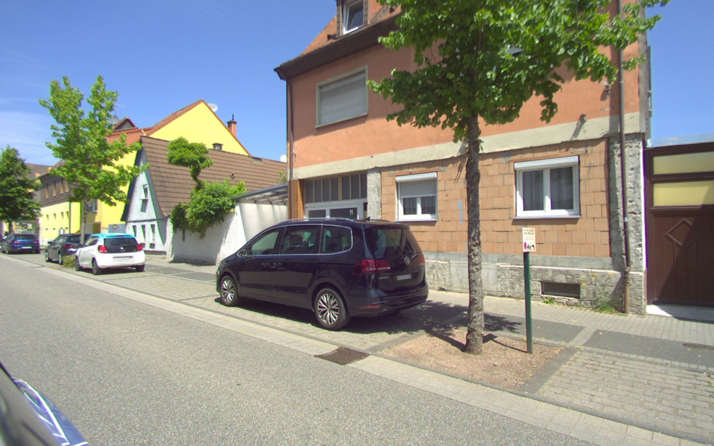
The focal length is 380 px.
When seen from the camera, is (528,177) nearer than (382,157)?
Yes

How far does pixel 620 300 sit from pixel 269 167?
24.8 meters

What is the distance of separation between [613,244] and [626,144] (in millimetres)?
1827

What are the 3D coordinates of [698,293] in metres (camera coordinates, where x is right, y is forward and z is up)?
(6.39, 7.24, -1.28)

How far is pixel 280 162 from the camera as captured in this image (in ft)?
100

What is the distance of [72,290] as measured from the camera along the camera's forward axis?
10338 millimetres

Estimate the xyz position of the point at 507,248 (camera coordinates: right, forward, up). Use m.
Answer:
(3.32, 8.50, -0.54)

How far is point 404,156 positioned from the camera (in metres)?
10.3

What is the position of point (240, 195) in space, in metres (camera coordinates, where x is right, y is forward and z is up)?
(-4.96, 16.24, 1.13)

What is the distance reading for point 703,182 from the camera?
7.27 m

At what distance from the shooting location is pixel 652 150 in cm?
766

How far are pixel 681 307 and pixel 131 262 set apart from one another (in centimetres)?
1595

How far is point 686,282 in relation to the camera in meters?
7.35

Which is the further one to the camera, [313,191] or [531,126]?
[313,191]

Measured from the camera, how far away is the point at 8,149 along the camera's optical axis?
28.9m

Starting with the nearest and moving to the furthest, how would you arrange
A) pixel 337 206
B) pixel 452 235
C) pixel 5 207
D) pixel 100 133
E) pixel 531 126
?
pixel 531 126 < pixel 452 235 < pixel 337 206 < pixel 100 133 < pixel 5 207

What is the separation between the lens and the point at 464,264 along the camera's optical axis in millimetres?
9139

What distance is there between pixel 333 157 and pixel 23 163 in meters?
30.6

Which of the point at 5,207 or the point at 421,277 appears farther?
the point at 5,207

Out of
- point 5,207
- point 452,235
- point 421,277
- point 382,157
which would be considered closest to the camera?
point 421,277

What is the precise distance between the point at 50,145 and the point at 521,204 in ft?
67.2

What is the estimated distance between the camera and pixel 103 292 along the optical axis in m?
10.0

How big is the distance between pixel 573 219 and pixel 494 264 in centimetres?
183
